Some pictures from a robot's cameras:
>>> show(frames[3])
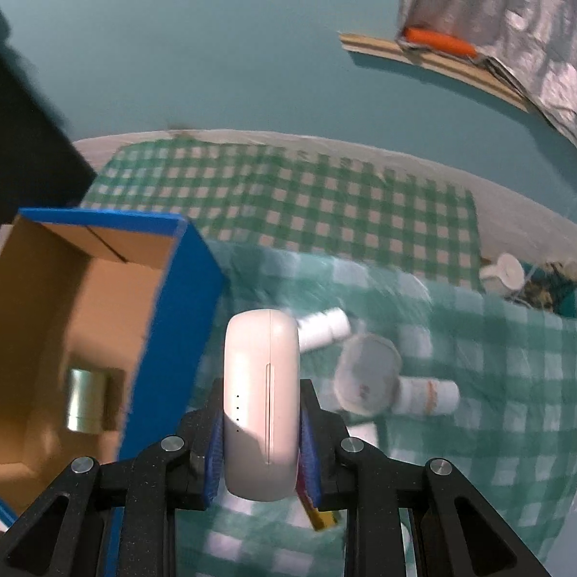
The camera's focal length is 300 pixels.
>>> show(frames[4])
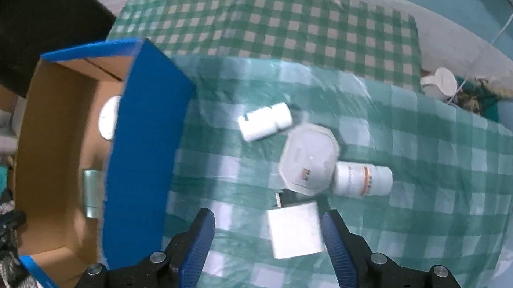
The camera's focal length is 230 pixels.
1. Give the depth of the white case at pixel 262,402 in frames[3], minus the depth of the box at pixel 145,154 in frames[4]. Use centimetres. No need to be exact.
-9cm
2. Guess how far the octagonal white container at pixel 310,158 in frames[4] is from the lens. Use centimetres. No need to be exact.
About 21cm
